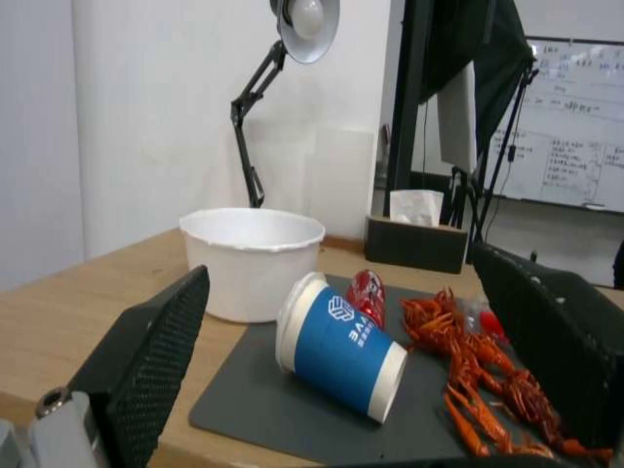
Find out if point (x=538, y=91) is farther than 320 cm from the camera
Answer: No.
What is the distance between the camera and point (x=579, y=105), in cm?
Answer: 232.9 cm.
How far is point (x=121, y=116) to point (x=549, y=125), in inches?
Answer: 109.9 in.
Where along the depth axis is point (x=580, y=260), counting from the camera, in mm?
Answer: 2667 mm.
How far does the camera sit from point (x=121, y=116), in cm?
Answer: 95.6 cm.
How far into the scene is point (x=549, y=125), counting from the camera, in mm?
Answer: 2376 mm.
